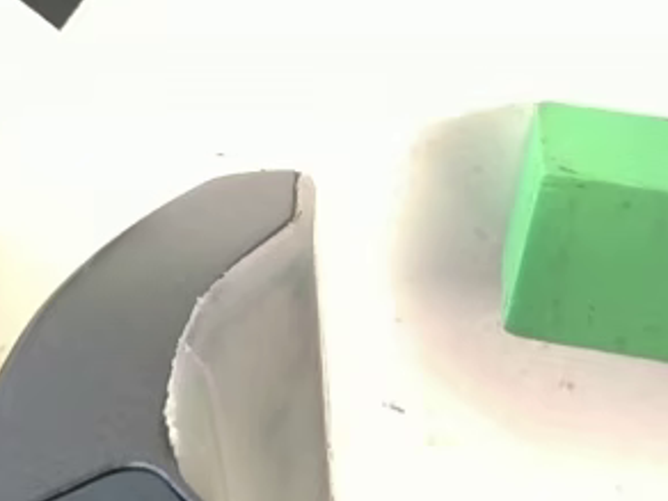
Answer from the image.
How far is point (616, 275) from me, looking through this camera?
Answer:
About 18.5 cm.
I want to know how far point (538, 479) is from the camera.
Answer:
I'd estimate 26.9 cm.
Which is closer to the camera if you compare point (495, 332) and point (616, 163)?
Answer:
That's point (616, 163).
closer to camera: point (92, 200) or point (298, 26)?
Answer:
point (298, 26)
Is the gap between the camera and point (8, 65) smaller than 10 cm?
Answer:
No.
